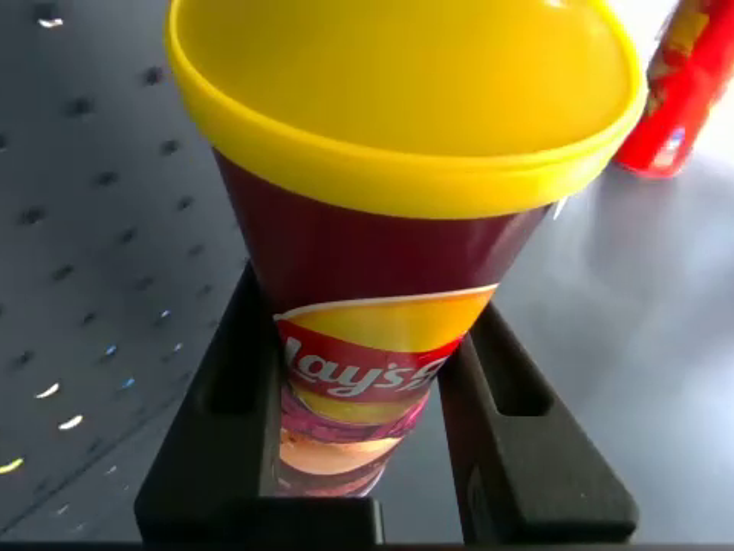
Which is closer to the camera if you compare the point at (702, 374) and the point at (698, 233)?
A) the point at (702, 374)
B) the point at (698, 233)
A) the point at (702, 374)
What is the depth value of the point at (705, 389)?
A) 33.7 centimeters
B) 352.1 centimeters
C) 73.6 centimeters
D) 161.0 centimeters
A) 33.7 centimeters
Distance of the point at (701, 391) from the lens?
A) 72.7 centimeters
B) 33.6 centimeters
B) 33.6 centimeters
